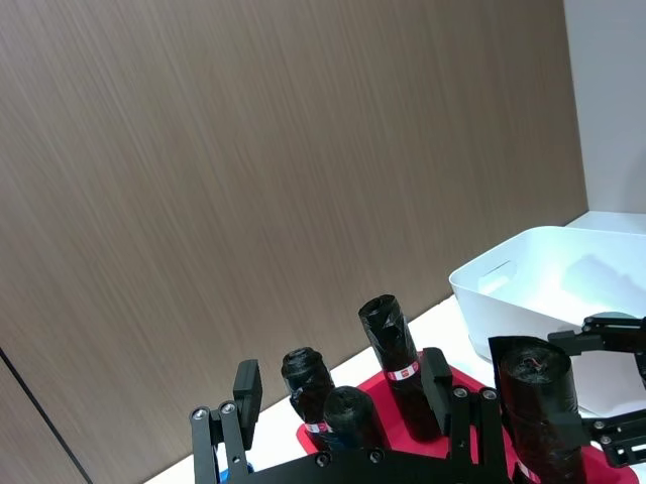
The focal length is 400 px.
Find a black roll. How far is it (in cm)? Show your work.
Position in the image: (353, 420)
Endpoints: (329, 425), (376, 414)
Size in pixels = sqrt((376 - 329)^2 + (425 - 414)^2) = 48 px
Actual size: about 3.6 cm
Depth = focal length * actual size / size in pixels = 400 * 3.6 / 48 = 30.0 cm
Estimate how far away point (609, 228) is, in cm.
73.2
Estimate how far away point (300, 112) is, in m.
0.541
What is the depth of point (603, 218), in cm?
77.3
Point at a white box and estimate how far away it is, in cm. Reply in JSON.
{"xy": [548, 277], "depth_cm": 58.2}
